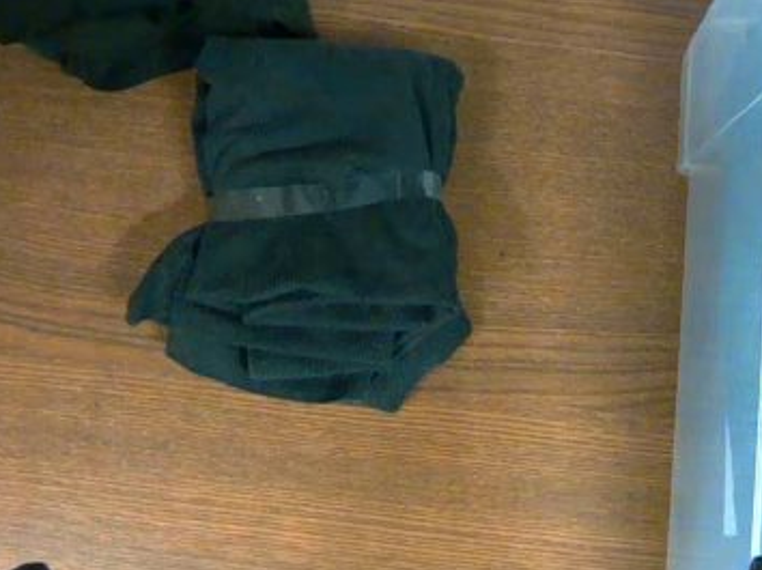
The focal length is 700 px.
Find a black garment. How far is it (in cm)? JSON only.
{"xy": [306, 304], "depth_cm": 28.3}
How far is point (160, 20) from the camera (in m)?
0.30
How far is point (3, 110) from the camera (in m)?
0.33
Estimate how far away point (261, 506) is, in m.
0.32
